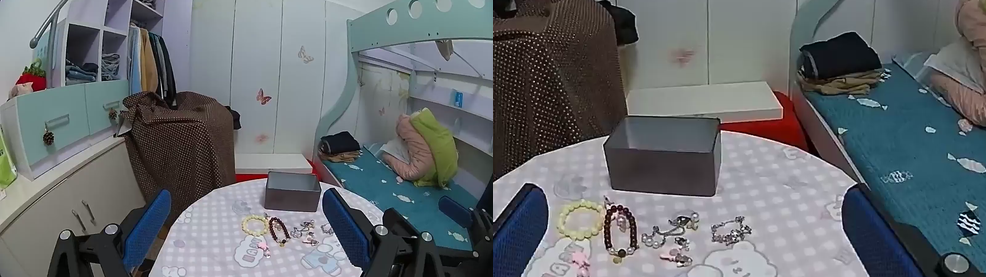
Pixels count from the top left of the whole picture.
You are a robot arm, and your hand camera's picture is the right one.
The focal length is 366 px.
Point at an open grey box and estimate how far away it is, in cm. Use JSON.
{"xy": [662, 160], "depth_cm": 44.4}
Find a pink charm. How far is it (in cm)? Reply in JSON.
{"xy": [580, 260], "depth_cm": 34.5}
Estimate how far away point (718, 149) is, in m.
0.473
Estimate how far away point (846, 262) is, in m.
0.325
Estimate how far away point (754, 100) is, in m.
1.485
